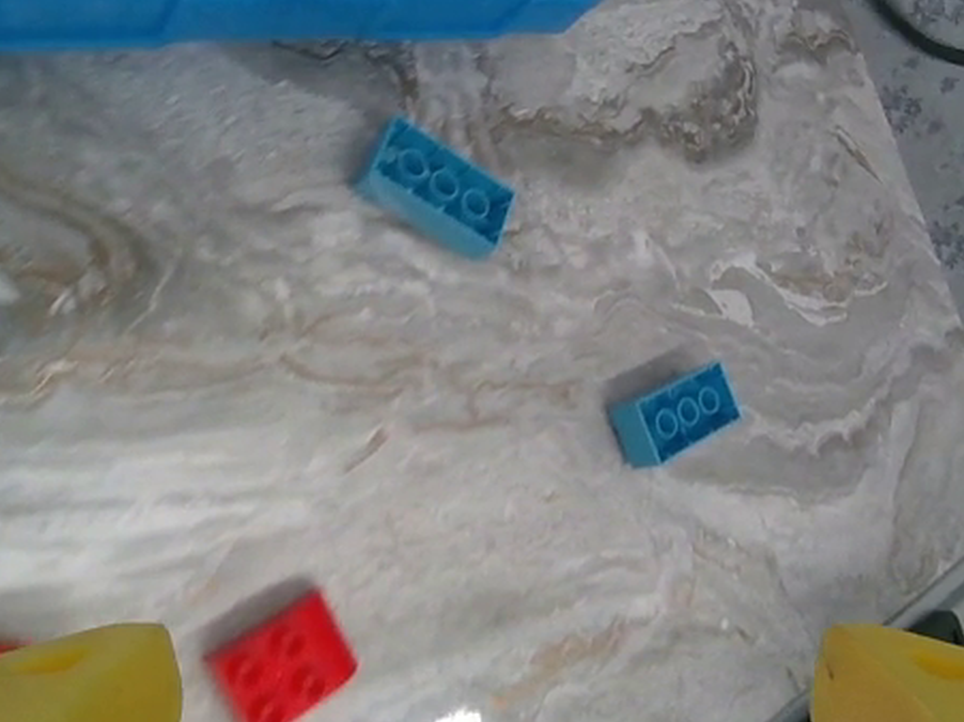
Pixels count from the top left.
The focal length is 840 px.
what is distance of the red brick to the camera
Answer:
11.1 inches
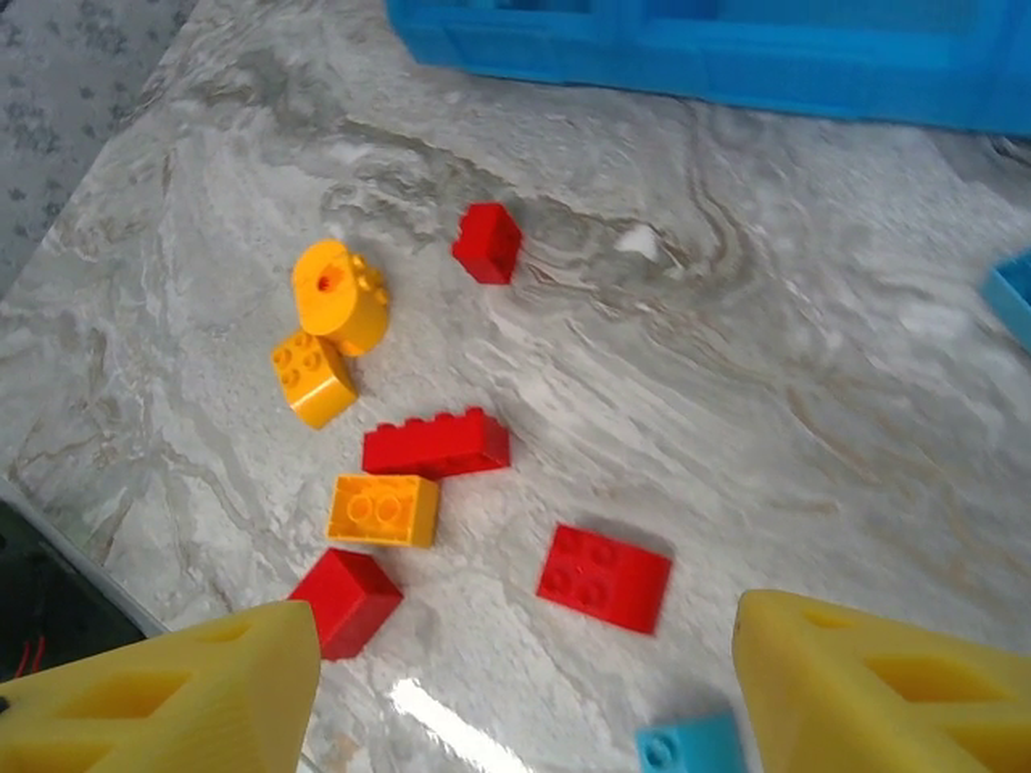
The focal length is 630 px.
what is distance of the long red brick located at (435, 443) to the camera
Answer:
11.2 inches
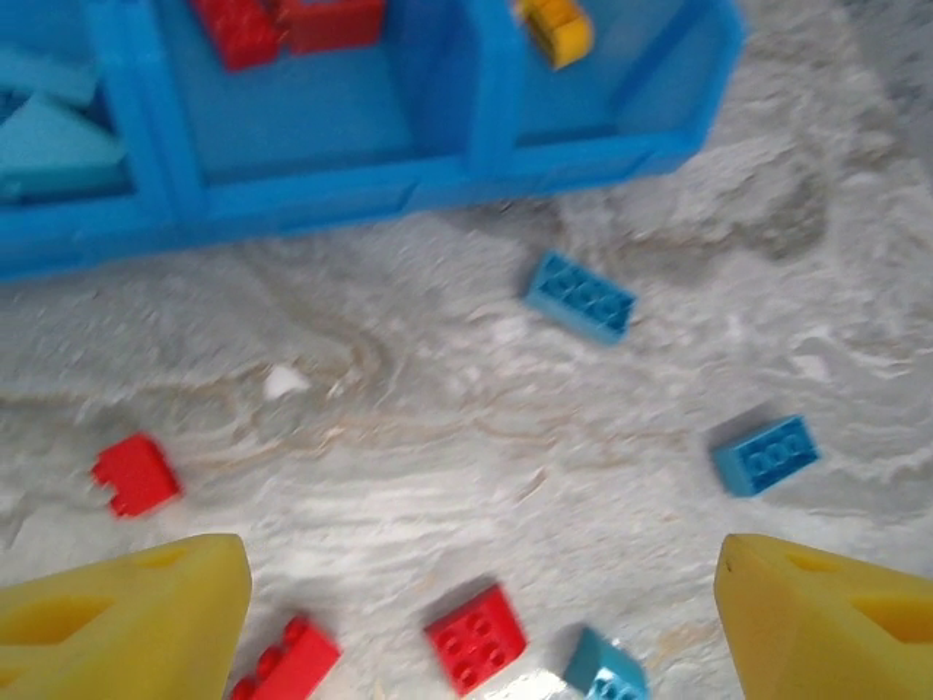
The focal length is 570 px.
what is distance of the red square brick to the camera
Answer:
10.9 inches
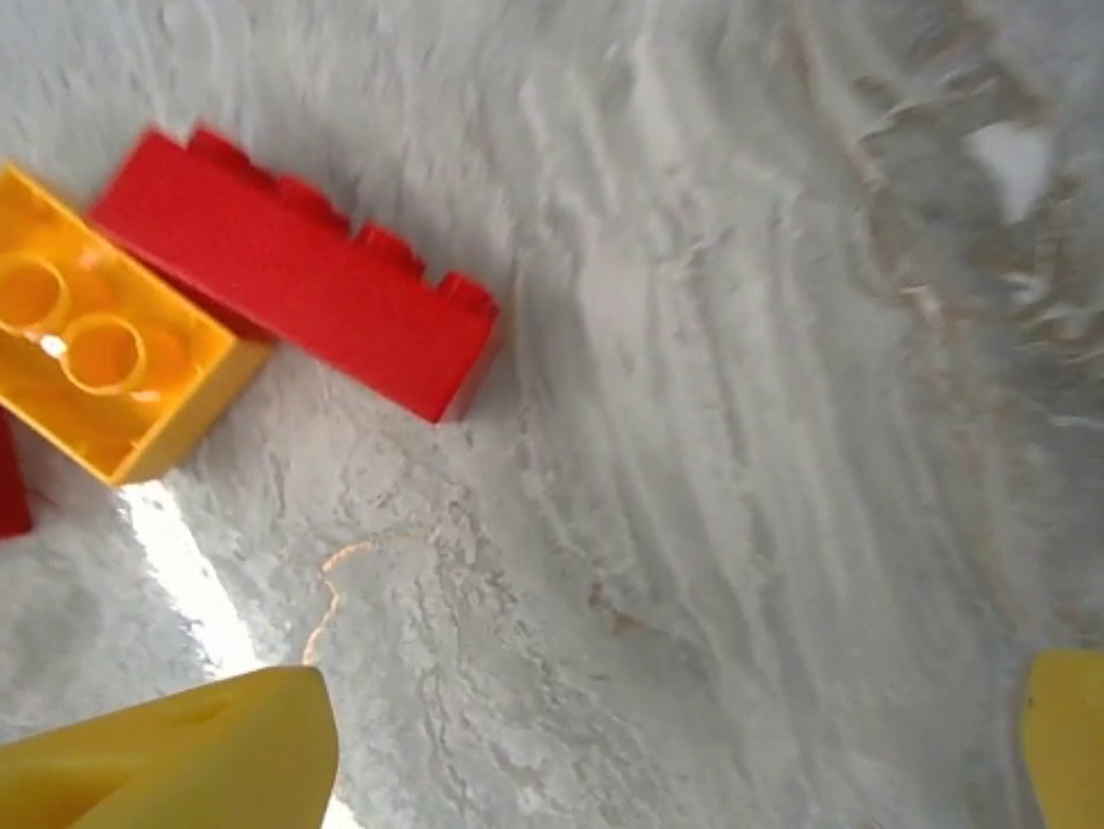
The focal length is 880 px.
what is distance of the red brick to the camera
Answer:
5.5 inches
